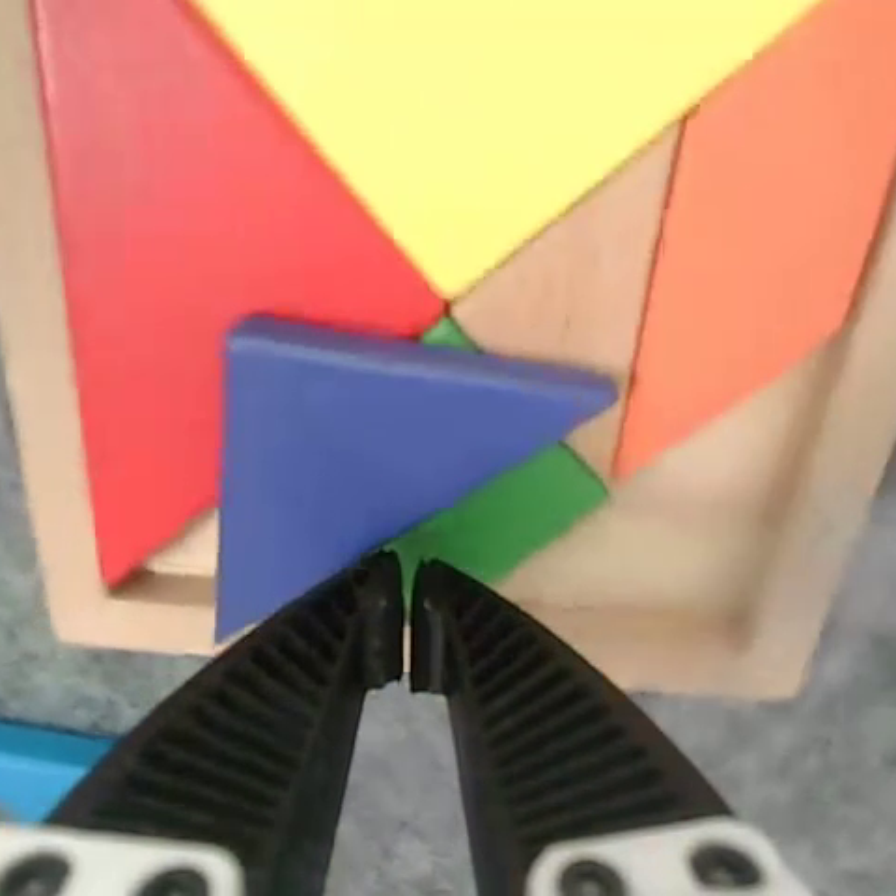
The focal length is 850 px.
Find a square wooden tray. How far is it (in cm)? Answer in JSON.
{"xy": [15, 374], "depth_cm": 11.9}
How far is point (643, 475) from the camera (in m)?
0.132
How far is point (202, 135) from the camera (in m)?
0.103
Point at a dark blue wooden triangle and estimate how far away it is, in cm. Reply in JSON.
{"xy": [359, 460], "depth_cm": 11.9}
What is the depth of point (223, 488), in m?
0.121
